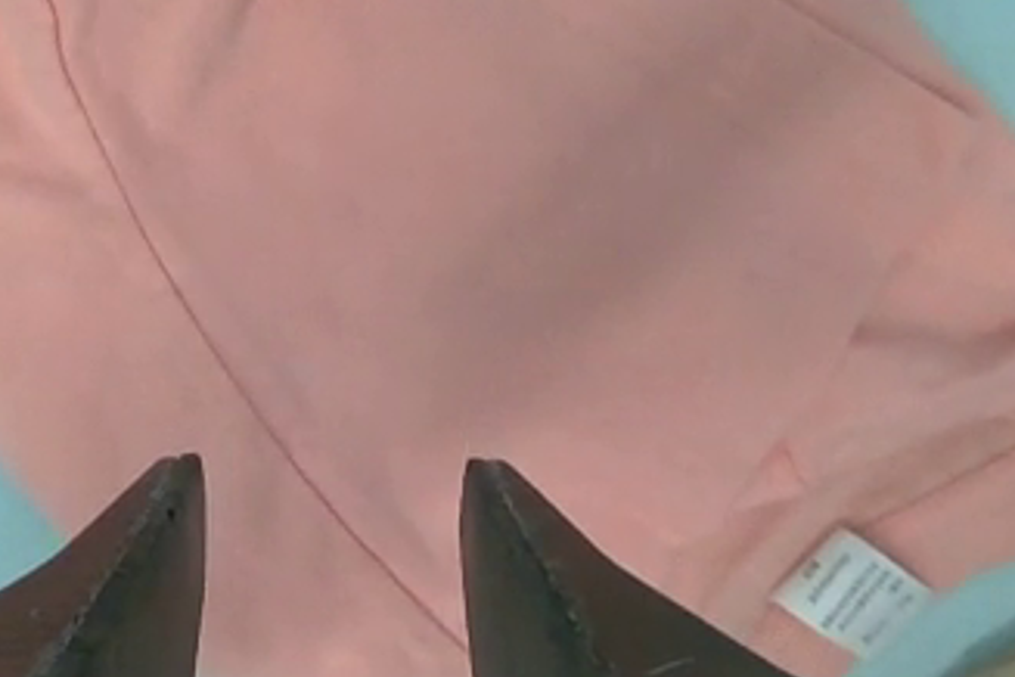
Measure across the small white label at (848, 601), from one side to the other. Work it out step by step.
True size ≈ 2.5 cm
Edges: (823, 635), (883, 557)
Size in pixels = √((883 − 823)² + (635 − 557)²) = 98 px
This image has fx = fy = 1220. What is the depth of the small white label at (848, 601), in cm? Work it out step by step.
Depth = focal length × true size ÷ size in pixels = 1220 × 2.5 ÷ 98 = 31.1 cm
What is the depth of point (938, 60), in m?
0.282
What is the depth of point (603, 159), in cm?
28.6
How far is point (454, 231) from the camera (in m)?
0.289
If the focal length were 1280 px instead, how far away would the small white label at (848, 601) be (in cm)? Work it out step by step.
Depth = focal length × true size ÷ size in pixels = 1280 × 2.5 ÷ 98 = 32.7 cm
